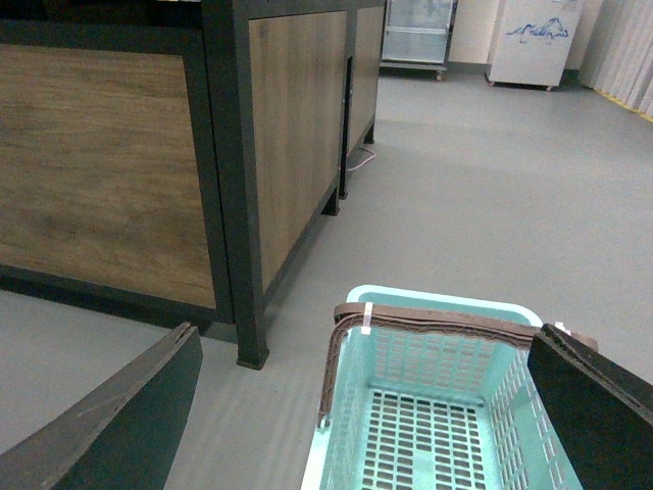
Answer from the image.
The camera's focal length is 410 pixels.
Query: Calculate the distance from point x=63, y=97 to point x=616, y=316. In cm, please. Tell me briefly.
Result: Around 115.3 cm, point to point.
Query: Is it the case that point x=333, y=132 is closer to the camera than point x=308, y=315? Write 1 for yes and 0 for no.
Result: 0
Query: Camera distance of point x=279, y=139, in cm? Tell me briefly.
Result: 69.6 cm from the camera.
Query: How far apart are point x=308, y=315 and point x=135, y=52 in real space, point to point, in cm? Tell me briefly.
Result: About 56.9 cm apart.
